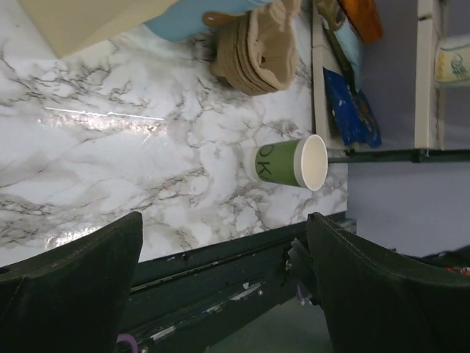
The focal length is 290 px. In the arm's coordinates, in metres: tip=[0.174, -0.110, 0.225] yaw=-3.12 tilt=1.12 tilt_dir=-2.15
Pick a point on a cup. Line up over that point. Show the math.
Cup: at (297, 162)
Spot straight below the gripper: (71, 194)
Gap right in the picture ≈ 0.274 m
Gap up in the picture ≈ 0.035 m
Picture right, in the arm's axes = (cos(yaw), sin(yaw)) = (cos(-3.12), sin(-3.12)) = (-1.000, -0.022)
Picture up, in the arm's axes = (-sin(yaw), cos(yaw)) = (0.022, -1.000)
Move = gap right · picture right + gap up · picture up = 0.274 · (-1.000, -0.022) + 0.035 · (0.022, -1.000) = (-0.273, -0.041) m
New position = tip + move = (0.174, -0.110) + (-0.273, -0.041) = (-0.099, -0.151) m
Length of the move = √((-0.273)² + (-0.041)²) = 0.276 m
Lined up before moving (within 0.02 m)? 0.276 ≥ 0.02, so no
